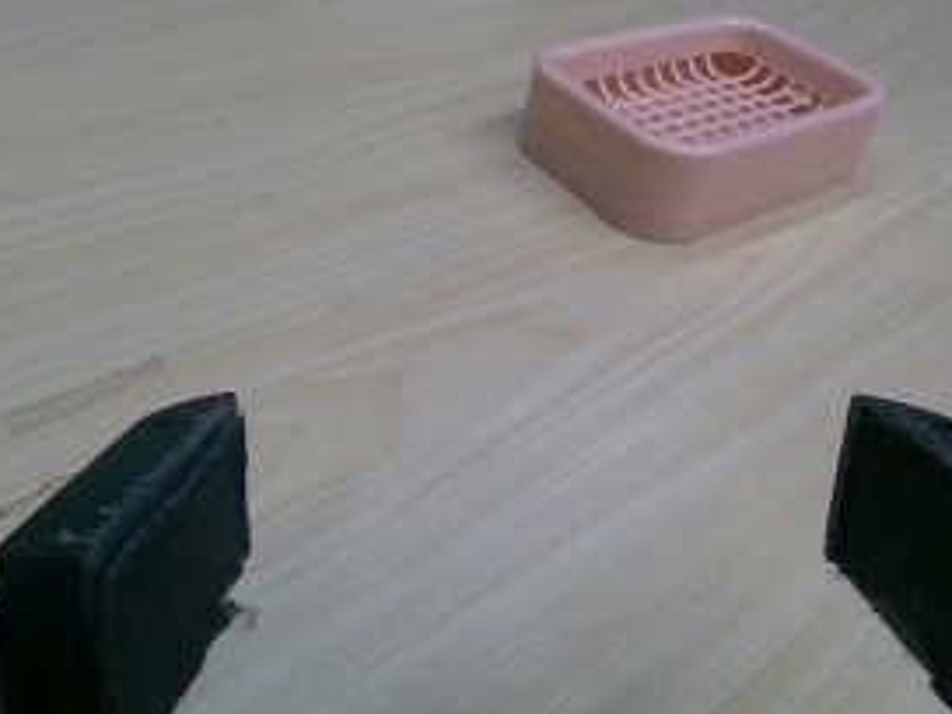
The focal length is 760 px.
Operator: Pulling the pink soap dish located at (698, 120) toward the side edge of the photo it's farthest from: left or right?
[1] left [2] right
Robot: 1
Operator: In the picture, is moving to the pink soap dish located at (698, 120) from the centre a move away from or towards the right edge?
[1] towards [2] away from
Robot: 1
